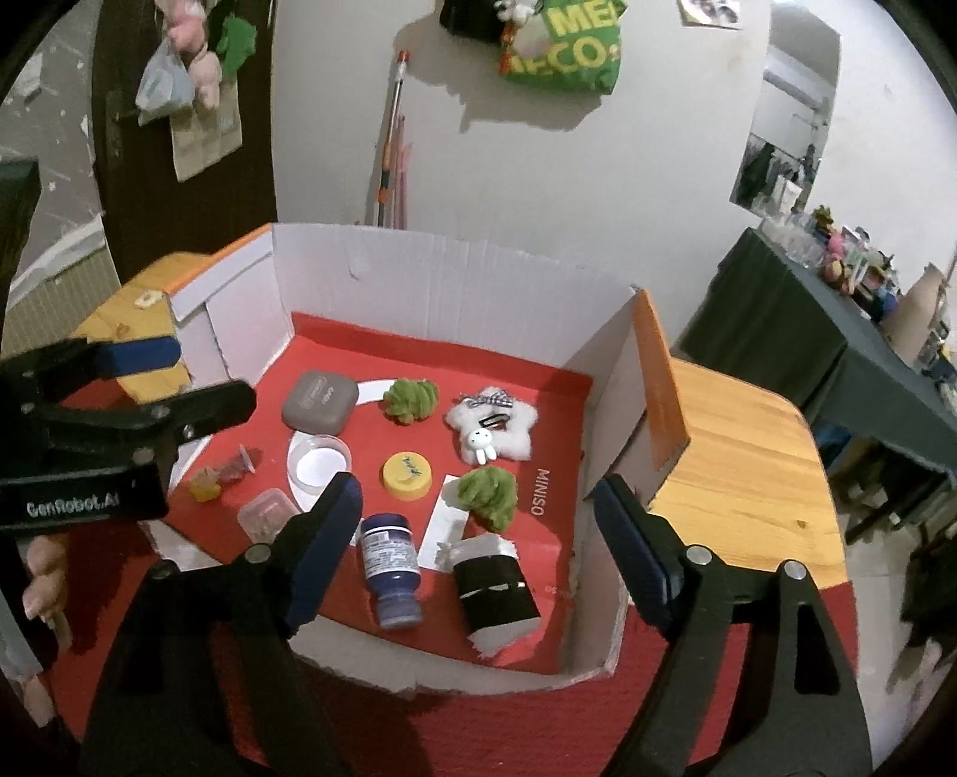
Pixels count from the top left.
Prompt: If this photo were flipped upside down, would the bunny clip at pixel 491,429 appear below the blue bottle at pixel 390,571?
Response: Yes.

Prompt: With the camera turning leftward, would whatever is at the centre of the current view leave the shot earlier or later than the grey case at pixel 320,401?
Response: Earlier.

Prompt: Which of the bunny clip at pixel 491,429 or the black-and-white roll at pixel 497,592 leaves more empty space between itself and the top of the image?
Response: The black-and-white roll.

